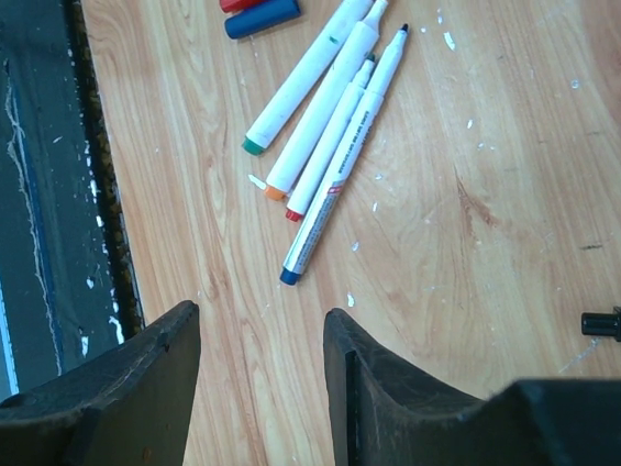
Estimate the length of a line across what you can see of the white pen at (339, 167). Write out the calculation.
Physical size ≈ 13.1 cm
Edge pixels: (286, 282), (407, 26)
Size in the image = √((407 - 286)² + (282 - 26)²) = 283 px
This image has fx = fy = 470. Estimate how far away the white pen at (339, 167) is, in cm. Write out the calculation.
Distance = focal length × physical size / size in the image = 470 × 13.1 / 283 = 21.8 cm
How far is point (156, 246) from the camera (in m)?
0.291
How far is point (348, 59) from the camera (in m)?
0.218
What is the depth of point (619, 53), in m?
0.177
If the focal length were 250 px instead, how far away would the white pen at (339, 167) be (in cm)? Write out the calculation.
Distance = focal length × physical size / size in the image = 250 × 13.1 / 283 = 11.6 cm
